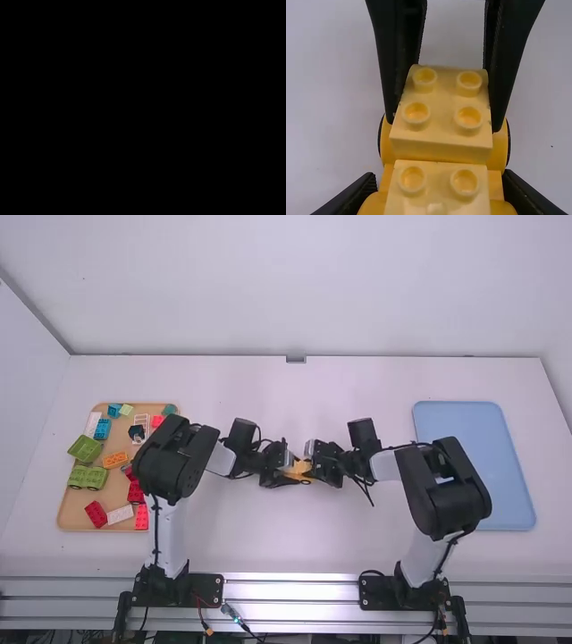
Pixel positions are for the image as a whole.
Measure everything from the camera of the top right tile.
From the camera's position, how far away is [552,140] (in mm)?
113

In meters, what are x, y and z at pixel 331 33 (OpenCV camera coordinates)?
(-0.097, -0.073, 0.200)

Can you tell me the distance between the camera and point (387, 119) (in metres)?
0.077

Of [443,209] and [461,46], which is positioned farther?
[461,46]

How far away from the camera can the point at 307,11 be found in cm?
23.3

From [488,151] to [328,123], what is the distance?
108 mm

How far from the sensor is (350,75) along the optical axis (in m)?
0.159

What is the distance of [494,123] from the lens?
72mm

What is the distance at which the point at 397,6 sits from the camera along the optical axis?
0.062m

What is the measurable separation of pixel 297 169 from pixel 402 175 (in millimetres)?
79

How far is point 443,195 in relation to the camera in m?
0.062

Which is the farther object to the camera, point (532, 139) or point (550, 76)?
point (550, 76)

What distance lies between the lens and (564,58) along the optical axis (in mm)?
160

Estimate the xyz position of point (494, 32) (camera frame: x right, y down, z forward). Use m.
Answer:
(0.030, -0.035, 0.091)

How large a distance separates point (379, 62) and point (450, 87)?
2.7 centimetres

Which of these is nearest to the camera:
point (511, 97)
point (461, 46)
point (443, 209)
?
point (443, 209)

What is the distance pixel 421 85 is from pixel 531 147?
3.11 inches
